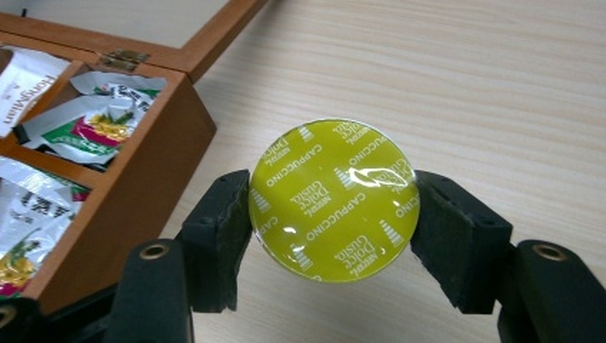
Does a tool sliding straight from the metal latch to the lid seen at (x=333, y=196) move toward the image's right edge?
yes

If the gripper were directly over the packet seen at (x=43, y=199) but should be over the lid, which way should it shift to correct the error, left or right?
right

In the picture, is moving to the metal latch from the centre a move away from or towards the left edge?
towards

If the robot must leave behind whichever item appears nearer the top of the photo, which of the lid or the metal latch does it take?
the lid

To focus on the packet seen at (x=43, y=199) instead of the lid, should a photographer set the lens farther or nearer?
farther

Someone sees this photo directly on a screen. Which half, left or right, should they look at to find the packet seen at (x=43, y=199)?
left

